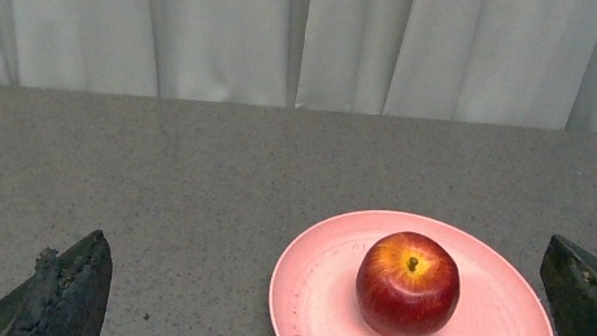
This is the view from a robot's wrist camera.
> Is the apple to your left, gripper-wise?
No.
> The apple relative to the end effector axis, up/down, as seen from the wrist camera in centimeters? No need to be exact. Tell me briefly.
20 cm down in the wrist view.
